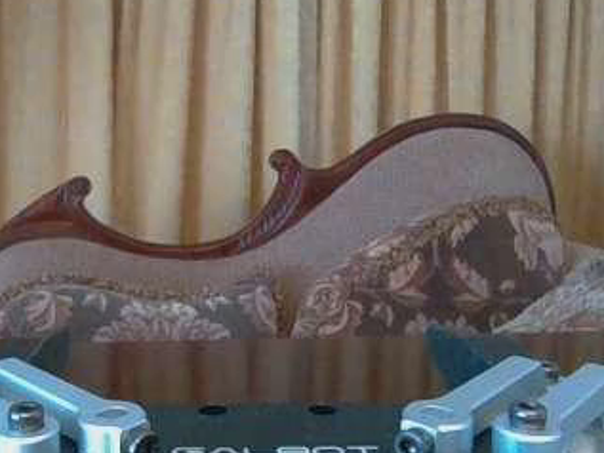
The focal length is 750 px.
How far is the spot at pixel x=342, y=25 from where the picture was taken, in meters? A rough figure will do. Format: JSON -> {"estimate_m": 2.61}
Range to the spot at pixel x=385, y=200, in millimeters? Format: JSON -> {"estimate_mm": 2093}
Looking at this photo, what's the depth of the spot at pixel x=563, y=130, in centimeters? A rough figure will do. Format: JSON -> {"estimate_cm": 289}
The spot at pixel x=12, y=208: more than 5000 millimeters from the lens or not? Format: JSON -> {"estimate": false}
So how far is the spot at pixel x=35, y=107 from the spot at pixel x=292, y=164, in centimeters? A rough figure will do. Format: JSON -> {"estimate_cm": 94}
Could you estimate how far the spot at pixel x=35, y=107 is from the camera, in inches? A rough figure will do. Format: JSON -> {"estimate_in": 94}
